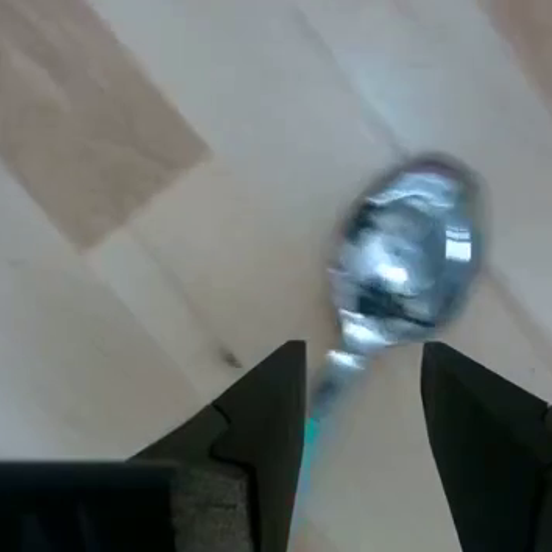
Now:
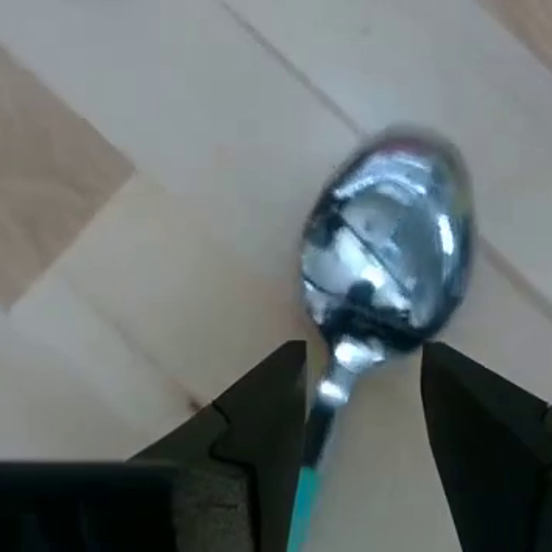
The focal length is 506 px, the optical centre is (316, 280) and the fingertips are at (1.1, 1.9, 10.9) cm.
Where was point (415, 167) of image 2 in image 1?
[442, 188]
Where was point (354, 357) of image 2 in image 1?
[366, 338]
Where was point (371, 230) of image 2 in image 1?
[397, 234]
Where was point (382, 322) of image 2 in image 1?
[396, 312]
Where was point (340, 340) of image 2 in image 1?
[355, 322]
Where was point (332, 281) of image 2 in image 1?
[356, 273]
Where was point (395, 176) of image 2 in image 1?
[423, 193]
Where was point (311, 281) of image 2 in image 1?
[341, 269]
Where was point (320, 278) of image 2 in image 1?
[347, 267]
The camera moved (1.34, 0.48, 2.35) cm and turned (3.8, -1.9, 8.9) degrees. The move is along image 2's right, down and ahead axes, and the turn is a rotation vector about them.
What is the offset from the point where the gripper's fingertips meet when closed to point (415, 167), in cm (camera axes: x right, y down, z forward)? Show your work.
Match in image 1: (442, 188)
Lens distortion: small
With the camera's turn undone = (442, 188) rotated by (-3.8, 1.9, -8.9) degrees = (445, 202)
Parallax in y = 202 − 167 = 35 px
Pixels from centre = 202 − 280 = -78 px
Depth = (focal length × move down − pixels from centre × move ahead) ÷ parallax = (506 × 0.48 − (-78) × 2.35) ÷ 35 = (242.88 − (-183.3)) ÷ 35 = 426.18 ÷ 35 = 12.2 cm
Right of the camera = (x − centre x) × depth ÷ focal length = (415 − 316) × 12.2 ÷ 506 = 2.4 cm
Down from the camera = (y − centre y) × depth ÷ focal length = (167 − 280) × 12.2 ÷ 506 = -2.7 cm
From the fingertips = (right, down, depth) − fingertips = (2.4, -2.7, 12.2) − (1.1, 1.9, 10.9) = (1.3, -4.6, 1.3) cm
Is that point where the fingertips would close? no
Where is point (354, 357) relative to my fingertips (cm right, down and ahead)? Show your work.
Match in image 1: (366, 338)
Lens distortion: small
With the camera's turn undone = (366, 338) rotated by (-3.8, 1.9, -8.9) degrees = (395, 363)
Parallax in x = 395 − 354 = 41 px
Pixels from centre = 395 − 316 = 79 px
Depth = (focal length × move right − pixels from centre × move ahead) ÷ parallax = (506 × 1.34 − 79 × 2.35) ÷ 41 = (678.04 − 185.65) ÷ 41 = 492.39 ÷ 41 = 12.0 cm
Right of the camera = (x − centre x) × depth ÷ focal length = (354 − 316) × 12.0 ÷ 506 = 0.9 cm
Down from the camera = (y − centre y) × depth ÷ focal length = (357 − 280) × 12.0 ÷ 506 = 1.8 cm
From the fingertips = (right, down, depth) − fingertips = (0.9, 1.8, 12.0) − (1.1, 1.9, 10.9) = (-0.2, -0.1, 1.1) cm
Is that point where the fingertips would close? maybe
